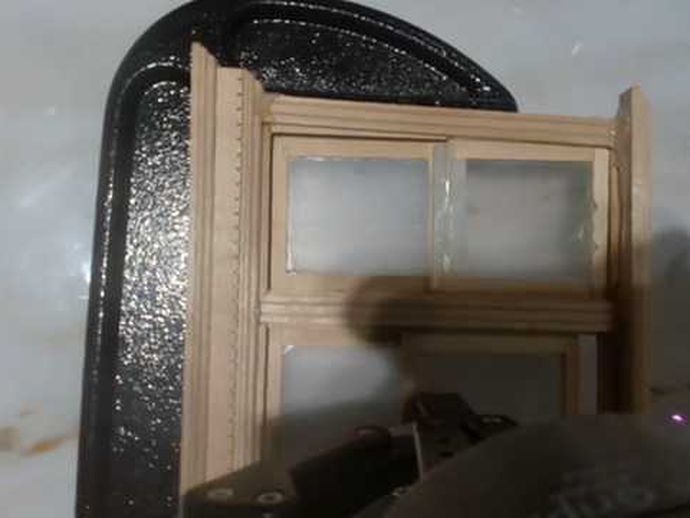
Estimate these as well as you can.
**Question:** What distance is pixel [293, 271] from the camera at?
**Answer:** 8.5 inches

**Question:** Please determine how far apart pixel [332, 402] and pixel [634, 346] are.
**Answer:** 3.9 inches

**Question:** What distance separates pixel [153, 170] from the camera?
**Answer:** 8.5 inches

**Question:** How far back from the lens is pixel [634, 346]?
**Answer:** 8.1 inches

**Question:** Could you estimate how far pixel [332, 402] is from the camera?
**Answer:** 8.7 inches

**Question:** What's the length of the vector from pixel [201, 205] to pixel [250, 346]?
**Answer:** 1.8 inches

